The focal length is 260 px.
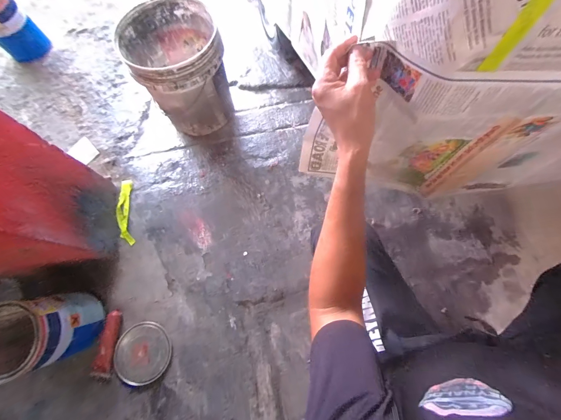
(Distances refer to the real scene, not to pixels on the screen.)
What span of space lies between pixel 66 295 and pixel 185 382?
377 millimetres

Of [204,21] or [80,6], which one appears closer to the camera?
[204,21]

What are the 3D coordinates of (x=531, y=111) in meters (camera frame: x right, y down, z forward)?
(0.315, -0.124, 0.326)

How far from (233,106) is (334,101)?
76.9cm

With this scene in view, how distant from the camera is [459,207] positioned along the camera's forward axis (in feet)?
2.837

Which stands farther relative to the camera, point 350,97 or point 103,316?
point 103,316

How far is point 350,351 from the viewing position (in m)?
0.301

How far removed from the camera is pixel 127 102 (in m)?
0.999

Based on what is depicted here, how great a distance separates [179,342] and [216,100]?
2.468ft

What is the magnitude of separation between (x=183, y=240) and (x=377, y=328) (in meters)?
0.610

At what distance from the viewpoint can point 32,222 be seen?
1.780ft

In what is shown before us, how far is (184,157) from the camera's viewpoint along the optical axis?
925mm

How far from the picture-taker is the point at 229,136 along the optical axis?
0.953 meters

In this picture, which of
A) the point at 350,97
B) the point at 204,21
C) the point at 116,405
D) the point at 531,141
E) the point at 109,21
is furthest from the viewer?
the point at 109,21

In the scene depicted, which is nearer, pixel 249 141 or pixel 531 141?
pixel 531 141

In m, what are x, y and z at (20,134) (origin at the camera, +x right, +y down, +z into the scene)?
(-0.549, -0.159, 0.548)

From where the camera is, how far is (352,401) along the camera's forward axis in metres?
0.253

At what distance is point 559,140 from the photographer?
40.6 cm

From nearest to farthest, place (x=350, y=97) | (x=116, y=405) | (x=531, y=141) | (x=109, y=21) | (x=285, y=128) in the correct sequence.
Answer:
(x=350, y=97)
(x=531, y=141)
(x=116, y=405)
(x=285, y=128)
(x=109, y=21)

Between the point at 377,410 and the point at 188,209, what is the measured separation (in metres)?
0.747

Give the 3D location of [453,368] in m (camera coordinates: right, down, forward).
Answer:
(0.286, 0.263, 0.430)

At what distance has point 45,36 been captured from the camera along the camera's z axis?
1062 mm

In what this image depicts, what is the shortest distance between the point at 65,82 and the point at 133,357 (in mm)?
1045
